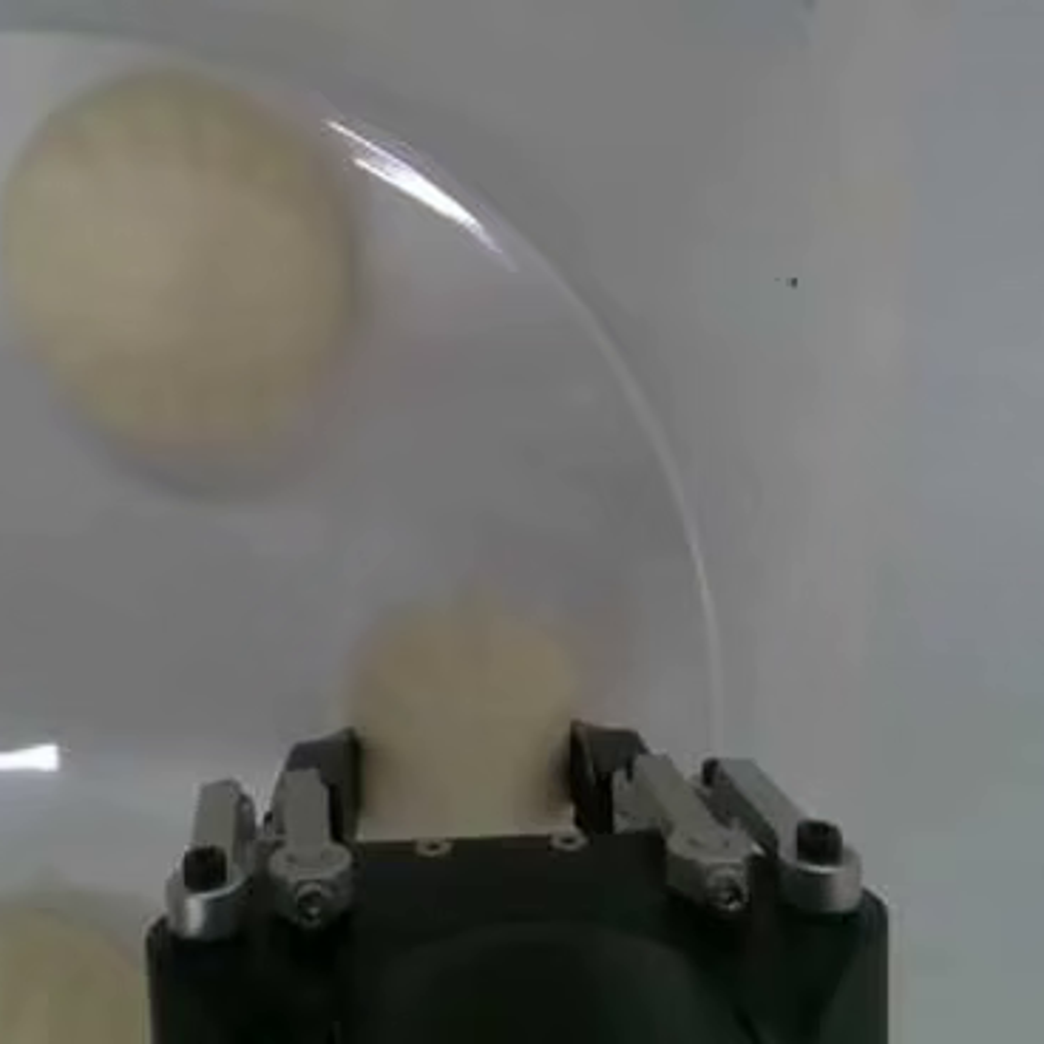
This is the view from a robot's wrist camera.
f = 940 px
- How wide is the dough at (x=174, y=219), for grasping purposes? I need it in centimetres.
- approximately 8.1 cm
